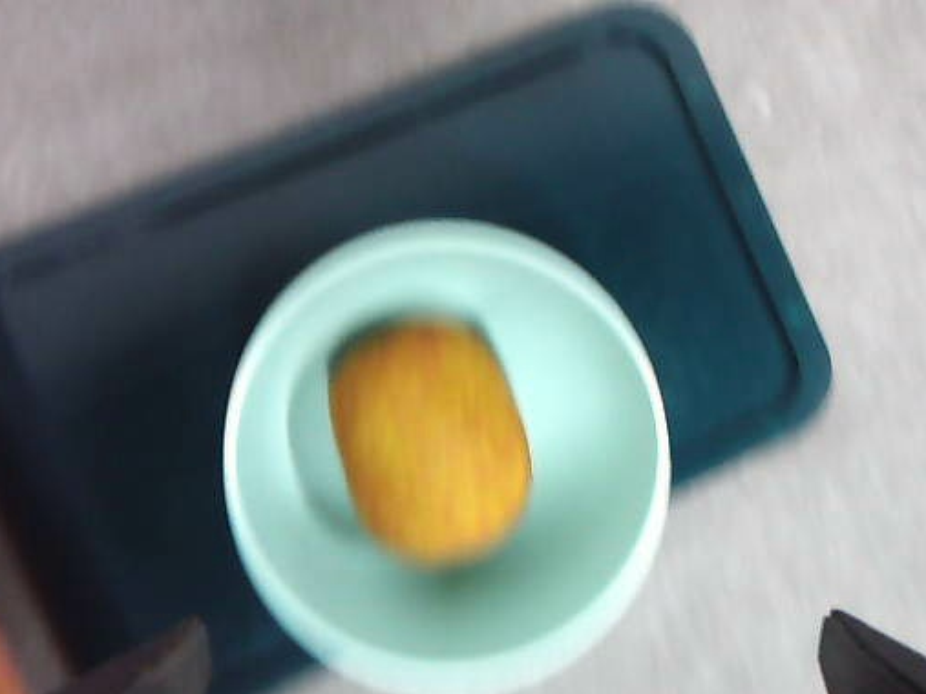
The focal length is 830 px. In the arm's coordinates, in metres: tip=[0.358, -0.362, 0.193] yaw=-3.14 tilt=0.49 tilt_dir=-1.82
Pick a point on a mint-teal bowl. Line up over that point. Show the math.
Mint-teal bowl: at (470, 647)
Spot straight below the gripper: (461, 581)
Offset right in the picture ≈ 0.001 m
Offset up in the picture ≈ -0.017 m
Picture right, in the arm's axes = (cos(yaw), sin(yaw)) = (cos(-3.14), sin(-3.14)) = (-1.000, -0.002)
Picture up, in the arm's axes = (-sin(yaw), cos(yaw)) = (0.002, -1.000)
Move = offset right * picture right + offset up * picture up = 0.001 * (-1.000, -0.002) + (-0.017) * (0.002, -1.000) = (-0.001, 0.017) m
Target = tip + move = (0.358, -0.362) + (-0.001, 0.017) = (0.357, -0.345) m
Distance to move = sqrt((-0.001)^2 + 0.017^2) = 0.017 m
Already lined up (within 0.02 m)? 0.017 < 0.02, so yes
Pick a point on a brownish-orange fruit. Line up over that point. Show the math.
Brownish-orange fruit: at (428, 439)
Spot straight below the gripper: (461, 581)
Offset right in the picture ≈ -0.012 m
Offset up in the picture ≈ 0.043 m
Picture right, in the arm's axes = (cos(yaw), sin(yaw)) = (cos(-3.14), sin(-3.14)) = (-1.000, -0.002)
Picture up, in the arm's axes = (-sin(yaw), cos(yaw)) = (0.002, -1.000)
Move = offset right * picture right + offset up * picture up = -0.012 * (-1.000, -0.002) + 0.043 * (0.002, -1.000) = (0.012, -0.043) m
Target = tip + move = (0.358, -0.362) + (0.012, -0.043) = (0.370, -0.405) m
Distance to move = sqrt(0.012^2 + (-0.043)^2) = 0.045 m
Already lined up (within 0.02 m)? 0.045 >= 0.02, so no
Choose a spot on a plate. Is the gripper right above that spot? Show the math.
Plate: at (651, 220)
Spot straight below the gripper: (461, 581)
Offset right in the picture ≈ 0.068 m
Offset up in the picture ≈ 0.128 m
Picture right, in the arm's axes = (cos(yaw), sin(yaw)) = (cos(-3.14), sin(-3.14)) = (-1.000, -0.002)
Picture up, in the arm's axes = (-sin(yaw), cos(yaw)) = (0.002, -1.000)
Move = offset right * picture right + offset up * picture up = 0.068 * (-1.000, -0.002) + 0.128 * (0.002, -1.000) = (-0.068, -0.128) m
Target = tip + move = (0.358, -0.362) + (-0.068, -0.128) = (0.290, -0.490) m
Distance to move = sqrt((-0.068)^2 + (-0.128)^2) = 0.145 m
Lined up (within 0.02 m)? 0.145 >= 0.02, so no
